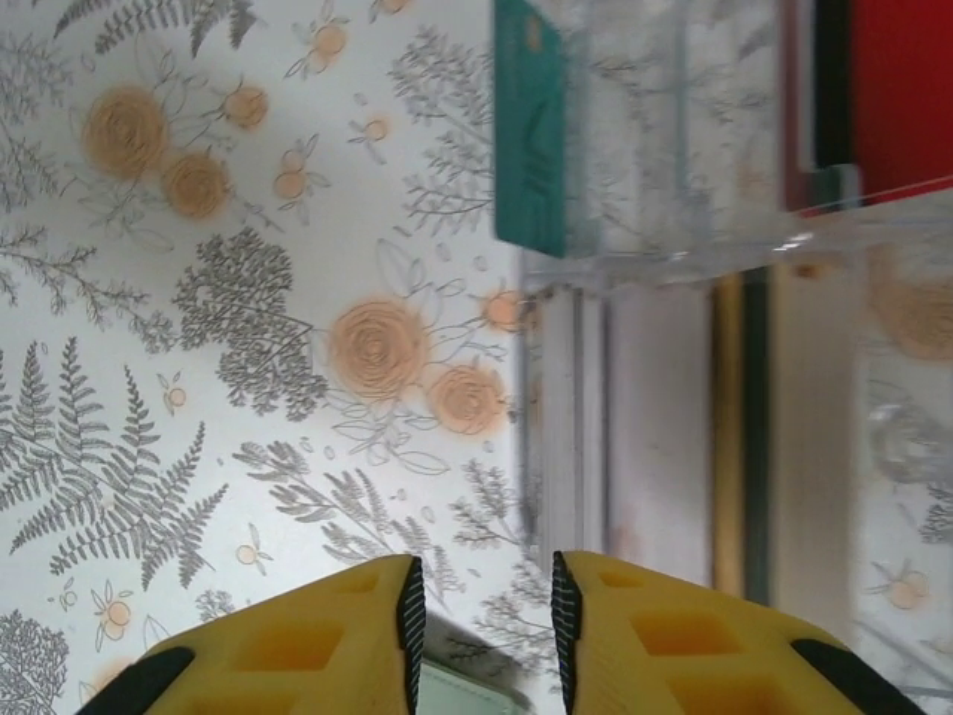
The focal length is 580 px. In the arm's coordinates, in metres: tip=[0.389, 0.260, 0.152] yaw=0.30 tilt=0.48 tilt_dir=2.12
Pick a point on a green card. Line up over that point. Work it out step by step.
Green card: at (527, 48)
Where the gripper would land: (528, 455)
Error right in the picture ≈ 0.005 m
Error up in the picture ≈ 0.146 m
Picture right, in the arm's axes = (cos(yaw), sin(yaw)) = (cos(0.30), sin(0.30)) = (0.955, 0.296)
Picture up, in the arm's axes = (-sin(yaw), cos(yaw)) = (-0.296, 0.955)
Move = error right × picture right + error up × picture up = 0.005 × (0.955, 0.296) + 0.146 × (-0.296, 0.955) = (-0.038, 0.141) m
Target = tip + move = (0.389, 0.260) + (-0.038, 0.141) = (0.351, 0.401) m
Length of the move = √((-0.038)² + 0.141²) = 0.146 m
Already lined up (within 0.02 m)? 0.146 ≥ 0.02, so no
